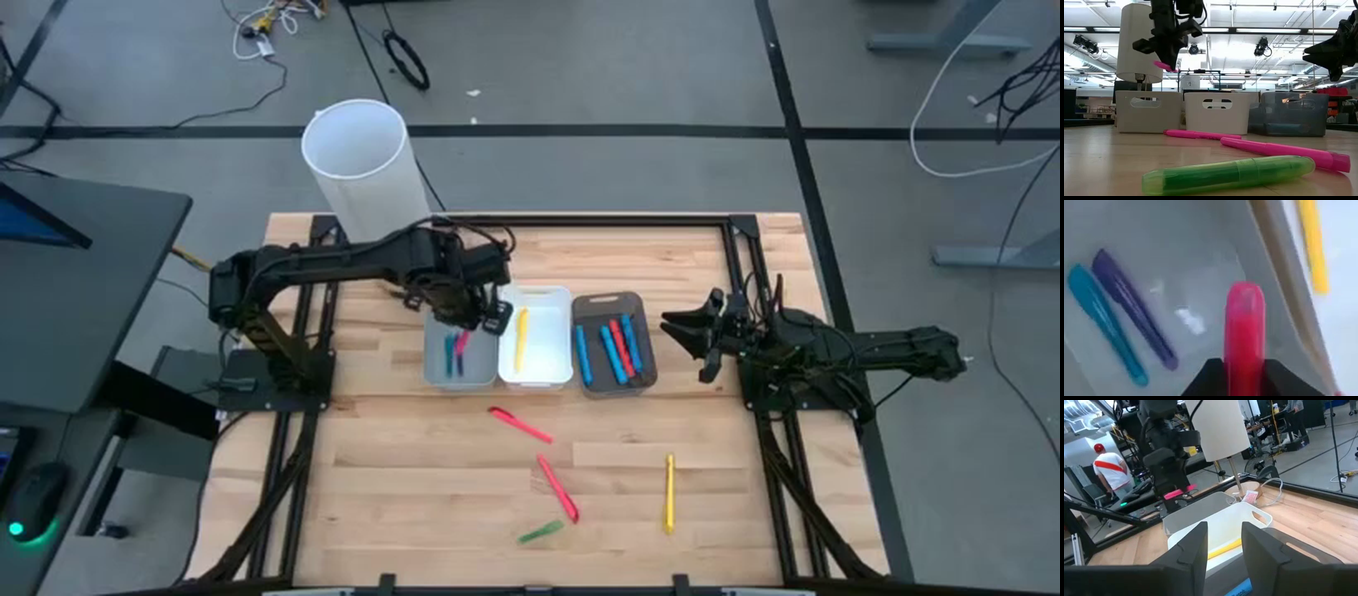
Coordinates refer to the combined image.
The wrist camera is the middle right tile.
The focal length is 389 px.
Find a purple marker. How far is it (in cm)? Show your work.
Location: (1135, 309)
Edges: (1096, 255), (1175, 368)
Apparent span = √((1175 - 1096)² + (368 - 255)²) = 138 px
Actual span ≈ 9.0 cm
Distance = focal length × actual span / apparent span = 389 × 9.0 / 138 = 25.4 cm
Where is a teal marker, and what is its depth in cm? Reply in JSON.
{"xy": [1108, 324], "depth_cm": 24.3}
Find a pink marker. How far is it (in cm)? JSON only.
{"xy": [1242, 382], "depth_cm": 9.9}
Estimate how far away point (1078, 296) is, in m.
0.236
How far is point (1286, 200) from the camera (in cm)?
24.2
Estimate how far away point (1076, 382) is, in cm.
25.2
